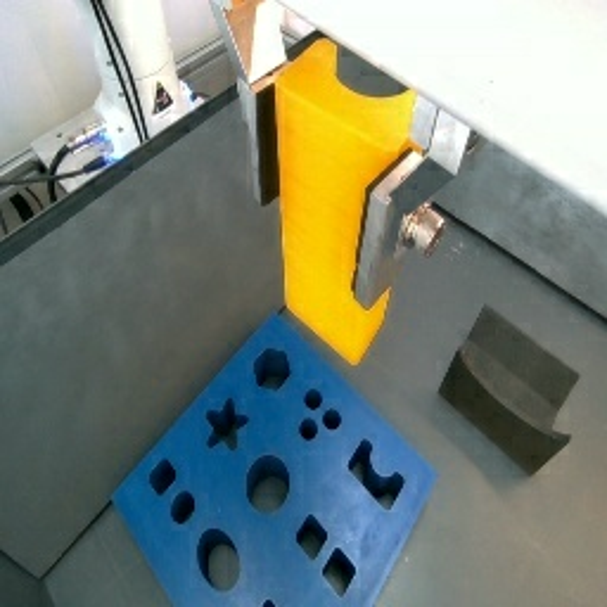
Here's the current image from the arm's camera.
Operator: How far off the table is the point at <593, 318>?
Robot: 0.0 inches
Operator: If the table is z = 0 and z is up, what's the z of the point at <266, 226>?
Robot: 2.7 inches
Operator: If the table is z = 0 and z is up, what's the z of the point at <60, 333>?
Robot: 4.4 inches
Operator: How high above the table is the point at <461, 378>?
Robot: 1.8 inches
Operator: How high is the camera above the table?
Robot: 16.4 inches
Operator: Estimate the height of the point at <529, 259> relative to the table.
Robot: 0.6 inches
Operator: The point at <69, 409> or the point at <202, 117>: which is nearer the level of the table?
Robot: the point at <69, 409>
